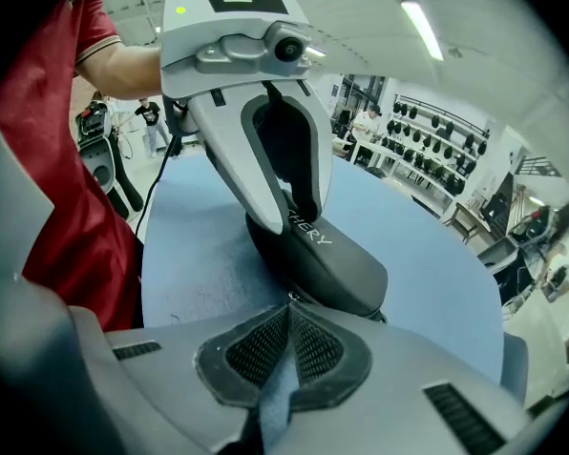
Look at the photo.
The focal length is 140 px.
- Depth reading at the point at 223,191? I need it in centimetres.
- The depth is 23.1 centimeters.
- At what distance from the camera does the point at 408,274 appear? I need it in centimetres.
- Its depth is about 16.0 centimeters.
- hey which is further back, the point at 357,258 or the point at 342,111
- The point at 342,111 is further away.
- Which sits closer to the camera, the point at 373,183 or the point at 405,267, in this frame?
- The point at 405,267, by the look of it.
